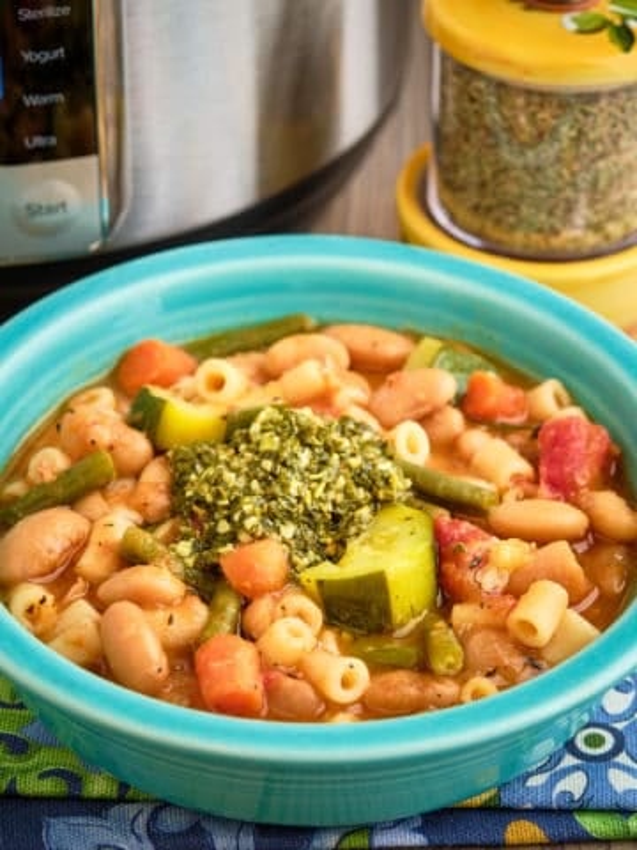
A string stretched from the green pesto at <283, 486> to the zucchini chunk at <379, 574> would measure three centimetres.
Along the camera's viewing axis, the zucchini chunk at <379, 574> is fifty centimetres out.
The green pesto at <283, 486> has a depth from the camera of fifty-two centimetres.
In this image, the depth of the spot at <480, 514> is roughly fifty-three centimetres.
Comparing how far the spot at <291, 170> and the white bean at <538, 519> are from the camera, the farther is the spot at <291, 170>.
